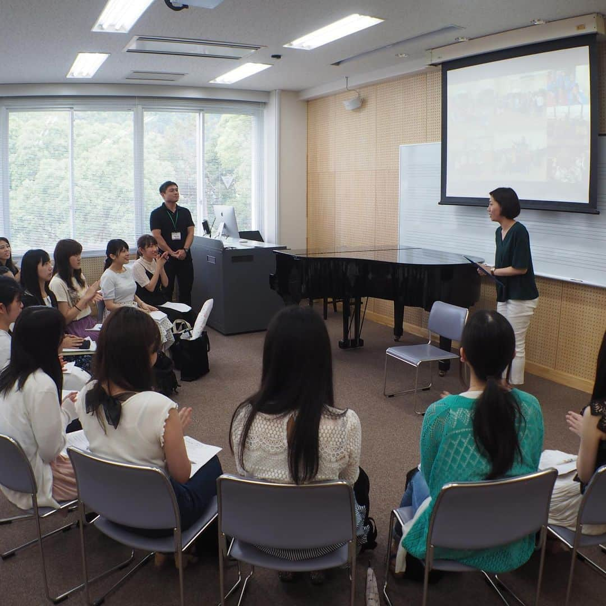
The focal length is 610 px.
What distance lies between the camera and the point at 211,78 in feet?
23.3

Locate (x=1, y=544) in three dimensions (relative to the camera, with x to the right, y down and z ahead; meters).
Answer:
(-1.38, 1.10, 2.79)

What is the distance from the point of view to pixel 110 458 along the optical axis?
2096mm

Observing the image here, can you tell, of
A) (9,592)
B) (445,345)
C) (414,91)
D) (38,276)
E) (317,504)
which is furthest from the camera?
(414,91)

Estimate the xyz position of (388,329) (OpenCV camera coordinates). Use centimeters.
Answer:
(96, 30, 688)

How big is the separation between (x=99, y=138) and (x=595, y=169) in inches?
227

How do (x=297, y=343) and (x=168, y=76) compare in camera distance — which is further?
(x=168, y=76)

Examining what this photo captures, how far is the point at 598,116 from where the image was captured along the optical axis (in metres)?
4.46

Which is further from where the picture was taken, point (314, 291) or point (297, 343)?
point (314, 291)

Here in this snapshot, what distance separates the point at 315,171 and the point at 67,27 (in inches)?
165

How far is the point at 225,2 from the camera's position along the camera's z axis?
405cm

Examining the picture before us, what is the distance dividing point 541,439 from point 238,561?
138 centimetres

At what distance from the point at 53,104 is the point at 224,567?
663 cm

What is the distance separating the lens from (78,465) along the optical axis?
2.05 meters

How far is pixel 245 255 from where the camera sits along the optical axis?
6.54m

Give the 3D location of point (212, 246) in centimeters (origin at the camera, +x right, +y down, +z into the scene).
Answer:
(-99, -62, 669)

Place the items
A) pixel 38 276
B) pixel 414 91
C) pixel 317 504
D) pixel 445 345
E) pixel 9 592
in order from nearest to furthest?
pixel 317 504 → pixel 9 592 → pixel 38 276 → pixel 445 345 → pixel 414 91

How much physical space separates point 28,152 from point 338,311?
4.27 metres

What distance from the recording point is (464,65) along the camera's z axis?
5445 mm

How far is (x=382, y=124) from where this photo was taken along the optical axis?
6.91 metres

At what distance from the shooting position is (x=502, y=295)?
15.6ft

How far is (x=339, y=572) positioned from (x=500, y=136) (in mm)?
3977

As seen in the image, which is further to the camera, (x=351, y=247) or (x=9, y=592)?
(x=351, y=247)
